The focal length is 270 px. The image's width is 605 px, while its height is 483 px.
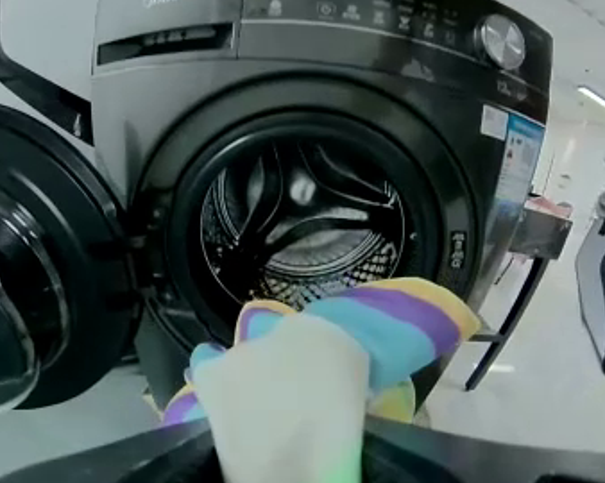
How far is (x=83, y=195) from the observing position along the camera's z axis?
0.249 m

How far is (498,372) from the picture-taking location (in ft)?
3.855

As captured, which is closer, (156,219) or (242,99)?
(242,99)

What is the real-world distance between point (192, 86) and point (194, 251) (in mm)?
226

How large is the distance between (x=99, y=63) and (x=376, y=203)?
0.680 m

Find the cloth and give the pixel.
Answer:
[314, 401]

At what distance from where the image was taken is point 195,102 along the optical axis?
276 mm

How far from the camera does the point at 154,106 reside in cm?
27.5

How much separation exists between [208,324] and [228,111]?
31.6 centimetres

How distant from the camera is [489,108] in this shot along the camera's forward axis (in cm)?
27.5

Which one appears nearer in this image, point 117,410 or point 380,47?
point 380,47

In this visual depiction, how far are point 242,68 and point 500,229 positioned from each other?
375 millimetres

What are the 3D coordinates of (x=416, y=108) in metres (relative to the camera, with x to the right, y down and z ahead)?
(0.126, -0.147, 0.278)

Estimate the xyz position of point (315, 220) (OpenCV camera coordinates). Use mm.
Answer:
(39, -60, 783)

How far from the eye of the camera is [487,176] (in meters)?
0.304

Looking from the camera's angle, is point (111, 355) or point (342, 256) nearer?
point (111, 355)

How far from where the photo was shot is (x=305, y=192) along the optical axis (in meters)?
0.753

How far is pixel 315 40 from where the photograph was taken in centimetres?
25.1
